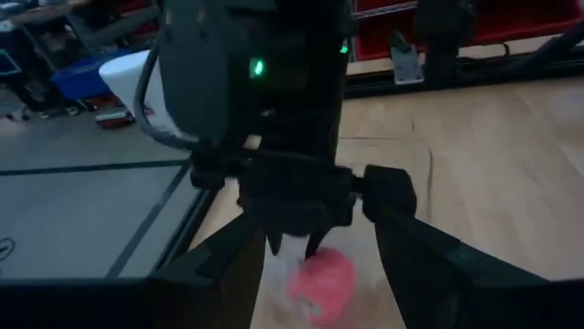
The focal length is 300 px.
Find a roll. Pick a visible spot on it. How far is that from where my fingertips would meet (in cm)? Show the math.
Where the fingertips would meet: pixel (321, 218), depth: about 11.0 cm
Roll: pixel (321, 281), depth: about 26.8 cm
Forward = object depth - fingertip depth = 26.8 - 11.0 = 15.8 cm
Right of the fingertips: about 1.5 cm
Down from the fingertips: about 8.4 cm
Straight-line distance = sqrt(forward^2 + right^2 + down^2) = sqrt(15.8^2 + 1.5^2 + 8.4^2) = 18.0 cm
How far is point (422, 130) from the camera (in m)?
0.470
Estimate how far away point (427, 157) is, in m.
0.421
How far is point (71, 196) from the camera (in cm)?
200.6
